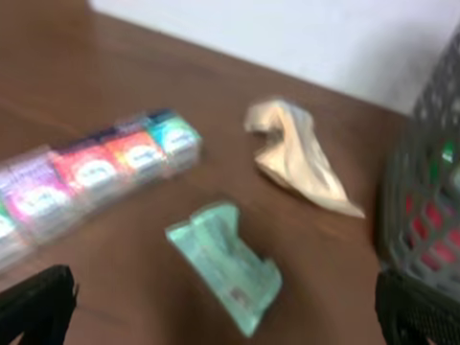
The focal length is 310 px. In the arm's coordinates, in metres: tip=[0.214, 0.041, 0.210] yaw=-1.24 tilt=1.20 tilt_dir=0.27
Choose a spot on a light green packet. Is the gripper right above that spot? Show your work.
Light green packet: pixel (242, 278)
Going straight down, the gripper lands: below the image
Gap right in the image ≈ 0.047 m
Gap up in the image ≈ 0.084 m
Image right, in the arm's axes = (cos(yaw), sin(yaw)) = (cos(-1.24), sin(-1.24)) = (0.325, -0.946)
Image up, in the arm's axes = (-sin(yaw), cos(yaw)) = (0.946, 0.325)
Move = gap right × image right + gap up × image up = 0.047 × (0.325, -0.946) + 0.084 × (0.946, 0.325) = (0.095, -0.017) m
New position = tip + move = (0.214, 0.041) + (0.095, -0.017) = (0.309, 0.024) m
Distance to move = √(0.095² + (-0.017)²) = 0.097 m
Lined up (within 0.02 m)? 0.097 ≥ 0.02, so no
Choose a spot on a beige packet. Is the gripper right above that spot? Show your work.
Beige packet: pixel (291, 159)
Going straight down, the gripper lands: below the image
Gap right in the image ≈ 0.113 m
Gap up in the image ≈ 0.242 m
Image right, in the arm's axes = (cos(yaw), sin(yaw)) = (cos(-1.24), sin(-1.24)) = (0.325, -0.946)
Image up, in the arm's axes = (-sin(yaw), cos(yaw)) = (0.946, 0.325)
Move = gap right × image right + gap up × image up = 0.113 × (0.325, -0.946) + 0.242 × (0.946, 0.325) = (0.266, -0.028) m
New position = tip + move = (0.214, 0.041) + (0.266, -0.028) = (0.480, 0.013) m
Distance to move = √(0.266² + (-0.028)²) = 0.267 m
Lined up (within 0.02 m)? 0.267 ≥ 0.02, so no
